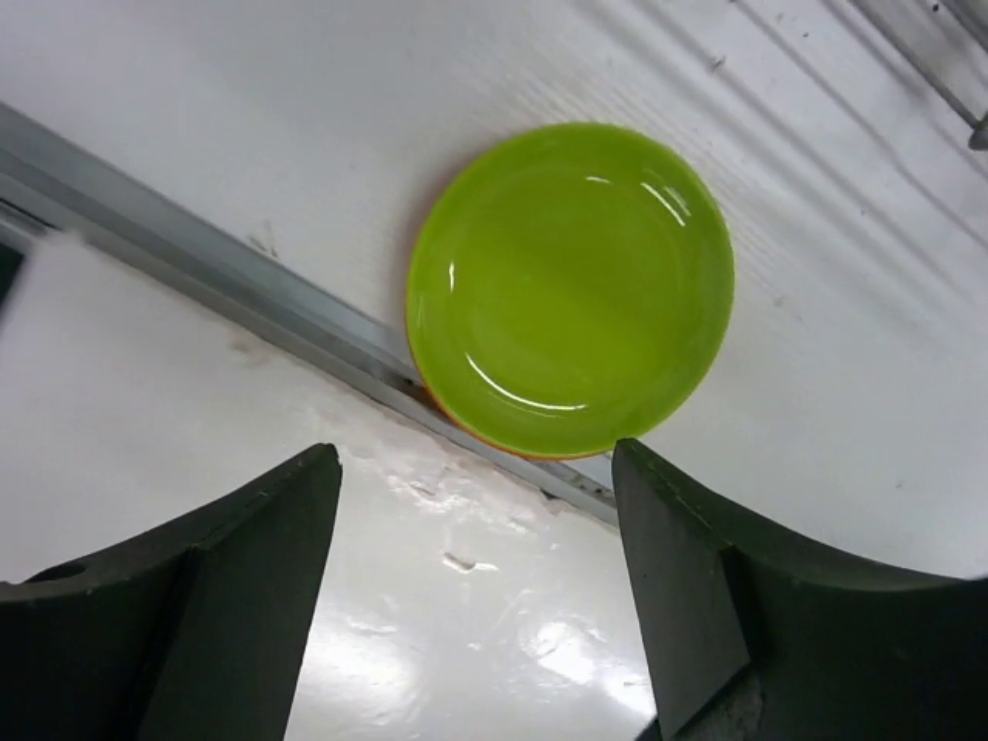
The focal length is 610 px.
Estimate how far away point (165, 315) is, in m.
0.261
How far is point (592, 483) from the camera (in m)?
0.326
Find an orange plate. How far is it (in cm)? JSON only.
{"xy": [459, 416], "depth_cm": 28.1}
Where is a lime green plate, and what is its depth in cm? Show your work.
Location: (570, 287)
Edge pixels: (570, 124), (570, 457)
Apparent span = 457 − 124 = 333 px
Real span ≈ 15.1 cm
Distance from the camera = focal length × real span ÷ apparent span = 610 × 15.1 ÷ 333 = 27.7 cm
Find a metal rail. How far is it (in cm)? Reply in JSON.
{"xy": [184, 216], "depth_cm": 25.5}
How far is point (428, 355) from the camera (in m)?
0.271
